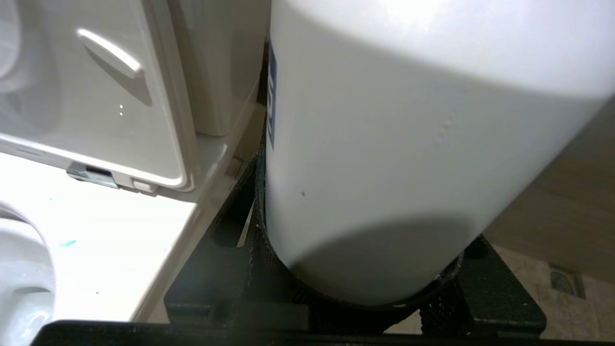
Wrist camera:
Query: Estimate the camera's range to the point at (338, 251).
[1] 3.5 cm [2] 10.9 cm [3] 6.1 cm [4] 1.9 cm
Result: 3
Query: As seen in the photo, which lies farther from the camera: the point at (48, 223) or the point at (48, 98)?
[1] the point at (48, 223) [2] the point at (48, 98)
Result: 1
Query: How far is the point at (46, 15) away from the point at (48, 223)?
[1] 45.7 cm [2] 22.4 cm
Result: 2
